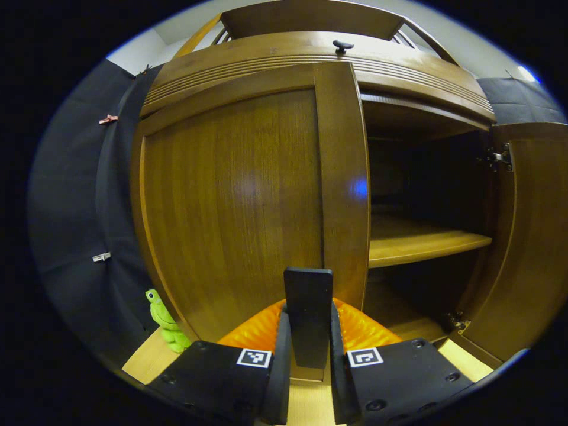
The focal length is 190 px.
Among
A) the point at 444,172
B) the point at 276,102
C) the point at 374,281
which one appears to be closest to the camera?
the point at 276,102

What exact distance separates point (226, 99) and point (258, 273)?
7.21 inches

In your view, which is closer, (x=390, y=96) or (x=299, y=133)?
(x=299, y=133)

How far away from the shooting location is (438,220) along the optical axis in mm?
314

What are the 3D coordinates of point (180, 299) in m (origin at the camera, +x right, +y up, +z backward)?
(-0.144, -0.129, -0.204)

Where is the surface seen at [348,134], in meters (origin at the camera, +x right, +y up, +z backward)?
(0.045, 0.065, -0.120)

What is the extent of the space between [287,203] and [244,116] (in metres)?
0.09

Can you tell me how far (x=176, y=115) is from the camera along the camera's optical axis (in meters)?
0.16

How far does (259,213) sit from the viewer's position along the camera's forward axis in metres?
0.15

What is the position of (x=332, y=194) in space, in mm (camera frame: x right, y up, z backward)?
(34, 15, -131)

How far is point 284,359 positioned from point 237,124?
18.6 centimetres

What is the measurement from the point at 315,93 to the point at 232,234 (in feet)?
0.49

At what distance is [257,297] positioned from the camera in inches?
6.63

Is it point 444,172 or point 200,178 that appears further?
point 444,172

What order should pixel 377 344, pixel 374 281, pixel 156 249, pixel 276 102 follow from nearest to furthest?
pixel 377 344
pixel 276 102
pixel 156 249
pixel 374 281

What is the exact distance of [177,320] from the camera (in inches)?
8.74

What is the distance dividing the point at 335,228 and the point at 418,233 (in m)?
0.21

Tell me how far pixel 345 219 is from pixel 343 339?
0.301 feet

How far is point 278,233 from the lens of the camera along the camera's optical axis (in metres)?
0.15

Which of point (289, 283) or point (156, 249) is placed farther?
point (156, 249)

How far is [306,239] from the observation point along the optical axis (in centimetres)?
14.5

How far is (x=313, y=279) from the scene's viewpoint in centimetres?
10.5

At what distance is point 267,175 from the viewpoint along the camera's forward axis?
0.14 meters
